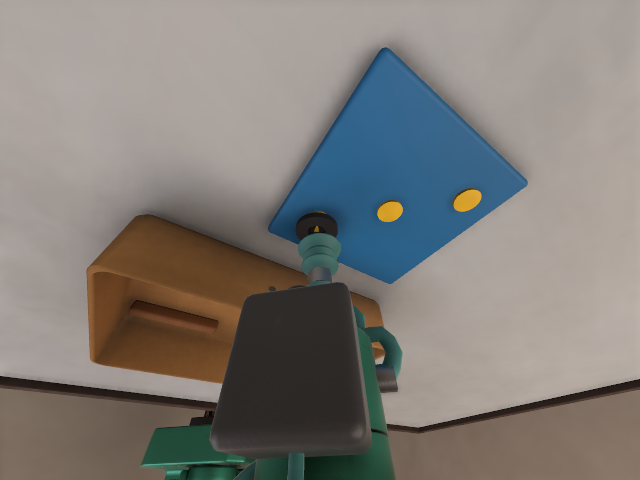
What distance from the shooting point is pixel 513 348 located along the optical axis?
32.6 cm

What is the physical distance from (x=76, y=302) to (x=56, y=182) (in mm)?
153

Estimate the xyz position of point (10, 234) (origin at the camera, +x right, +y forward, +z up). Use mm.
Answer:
(-226, 171, 4)

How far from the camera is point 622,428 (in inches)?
42.30

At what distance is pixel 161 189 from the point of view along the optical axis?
0.486 ft

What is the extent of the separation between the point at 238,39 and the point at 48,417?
1982mm

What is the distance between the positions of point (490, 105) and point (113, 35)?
0.175 m

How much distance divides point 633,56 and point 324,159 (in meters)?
0.147

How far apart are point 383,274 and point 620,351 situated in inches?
16.93

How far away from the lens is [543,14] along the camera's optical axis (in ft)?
0.316

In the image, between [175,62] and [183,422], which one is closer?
[175,62]

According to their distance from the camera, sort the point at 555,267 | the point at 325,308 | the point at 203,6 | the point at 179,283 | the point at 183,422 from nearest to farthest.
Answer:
the point at 325,308 → the point at 203,6 → the point at 179,283 → the point at 555,267 → the point at 183,422

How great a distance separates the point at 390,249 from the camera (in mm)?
177

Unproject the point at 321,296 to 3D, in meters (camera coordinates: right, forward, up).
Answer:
(0.000, 0.063, -0.015)

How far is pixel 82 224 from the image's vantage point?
0.166 meters

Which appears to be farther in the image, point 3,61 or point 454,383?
point 454,383

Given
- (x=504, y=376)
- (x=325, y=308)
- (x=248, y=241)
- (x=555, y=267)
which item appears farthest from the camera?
(x=504, y=376)

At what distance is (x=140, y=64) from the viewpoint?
10.5 centimetres

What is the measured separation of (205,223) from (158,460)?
0.932 m

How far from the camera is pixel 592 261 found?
203 mm

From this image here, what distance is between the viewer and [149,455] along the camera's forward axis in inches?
27.74

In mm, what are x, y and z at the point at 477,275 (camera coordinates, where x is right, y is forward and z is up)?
(143, 213, -32)

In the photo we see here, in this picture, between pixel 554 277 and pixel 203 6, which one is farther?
pixel 554 277
